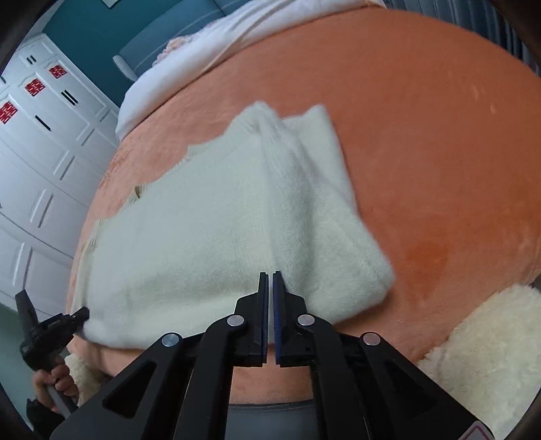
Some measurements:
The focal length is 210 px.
Input: Checking: how far is the point at (174, 272) from my camera right now (centimeters)?
Output: approximately 16.6 cm
Input: Checking: how far is the point at (309, 108) from my camera right now (centimeters)?
Output: approximately 21.5 cm
Input: Checking: how far is the point at (281, 321) from my camera right now (centimeters)?
Output: approximately 8.0 cm
Input: Checking: how far is the point at (379, 292) from my camera right now (centimeters)?
Output: approximately 9.9 cm
Input: Checking: how far is the point at (165, 164) from my camera right now (centimeters)?
Output: approximately 32.5 cm
